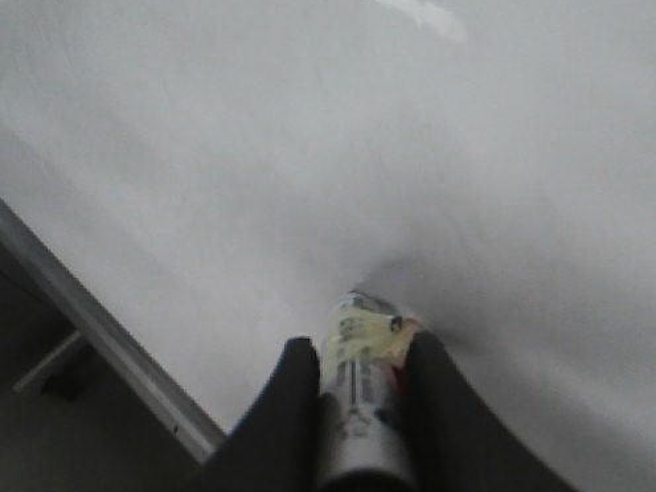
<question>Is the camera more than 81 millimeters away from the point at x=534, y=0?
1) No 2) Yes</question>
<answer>2</answer>
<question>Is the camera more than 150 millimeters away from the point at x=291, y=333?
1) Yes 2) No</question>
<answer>1</answer>
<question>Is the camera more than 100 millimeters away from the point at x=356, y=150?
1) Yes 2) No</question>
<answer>1</answer>
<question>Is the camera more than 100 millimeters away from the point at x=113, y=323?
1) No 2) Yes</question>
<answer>2</answer>
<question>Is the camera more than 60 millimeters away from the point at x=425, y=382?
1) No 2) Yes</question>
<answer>2</answer>
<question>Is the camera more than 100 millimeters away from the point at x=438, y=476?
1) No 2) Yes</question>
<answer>1</answer>
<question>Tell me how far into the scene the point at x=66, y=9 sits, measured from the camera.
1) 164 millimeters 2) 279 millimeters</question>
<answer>2</answer>
